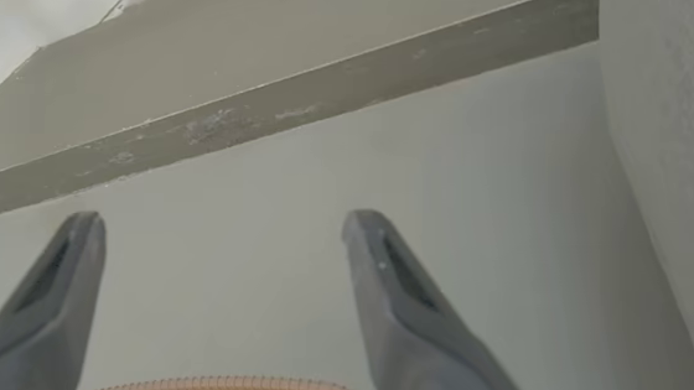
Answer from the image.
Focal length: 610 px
1. Looking at this photo, what's the depth of the surface at (299, 175) in cm? Digits only.
64.0
2. Depth estimate for the surface at (86, 123), please. In cm, please. Digits only.
69.3
3. Need depth of the surface at (315, 369) from the camera. In cm, please. Digits only.
51.6
4. Give me the range from the camera to the surface at (29, 221). In cm, please. Digits only.
73.6
5. The surface at (330, 16) — depth in cm? Digits only.
65.3
6. Please tell me the depth of the surface at (679, 258) as seen from the camera. In cm, please. Digits only.
33.2
7. The surface at (575, 344) — depth in cm? Digits only.
47.6
8. Give me the direct distance from the surface at (575, 344) to the surface at (29, 221). In cm, please. Digits only.
63.5
